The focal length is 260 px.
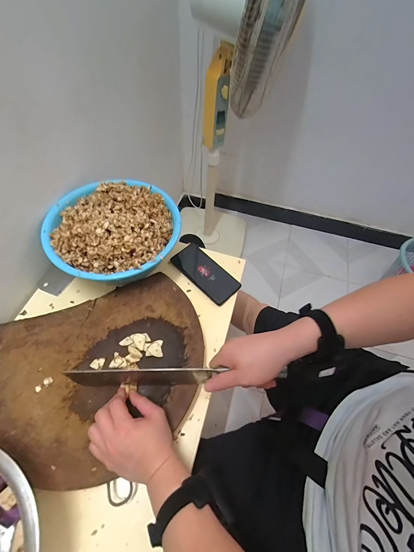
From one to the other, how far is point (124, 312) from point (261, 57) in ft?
1.95

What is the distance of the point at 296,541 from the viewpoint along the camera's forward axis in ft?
1.14

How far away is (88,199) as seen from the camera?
1.805 feet

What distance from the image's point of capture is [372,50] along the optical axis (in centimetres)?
44.5

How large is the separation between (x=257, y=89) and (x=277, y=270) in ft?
2.42

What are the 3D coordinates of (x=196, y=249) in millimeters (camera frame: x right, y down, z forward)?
(-24, -62, 616)

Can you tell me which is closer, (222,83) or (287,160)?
(222,83)

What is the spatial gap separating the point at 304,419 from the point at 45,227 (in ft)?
1.88

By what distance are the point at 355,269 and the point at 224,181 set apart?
2.424 feet

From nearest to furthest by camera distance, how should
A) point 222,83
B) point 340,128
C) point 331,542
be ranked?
point 331,542 < point 222,83 < point 340,128

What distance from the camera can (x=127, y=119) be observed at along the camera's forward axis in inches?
41.11

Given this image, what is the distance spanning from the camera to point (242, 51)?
0.54 m

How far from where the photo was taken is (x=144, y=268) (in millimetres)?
470

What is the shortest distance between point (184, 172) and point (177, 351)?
0.92 meters

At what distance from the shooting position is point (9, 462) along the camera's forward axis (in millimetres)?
327

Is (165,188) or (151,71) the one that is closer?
(151,71)

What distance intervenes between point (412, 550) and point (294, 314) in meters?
0.48

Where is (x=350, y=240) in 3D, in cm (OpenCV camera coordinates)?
(69.9, -17.4, 127.7)

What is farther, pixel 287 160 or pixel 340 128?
pixel 287 160

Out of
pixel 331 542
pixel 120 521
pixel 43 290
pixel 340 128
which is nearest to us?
pixel 331 542

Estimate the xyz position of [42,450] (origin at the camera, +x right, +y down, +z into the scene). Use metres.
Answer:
(-0.235, 0.250, 0.374)

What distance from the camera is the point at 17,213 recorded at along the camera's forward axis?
458 millimetres

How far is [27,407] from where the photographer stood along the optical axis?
403 millimetres
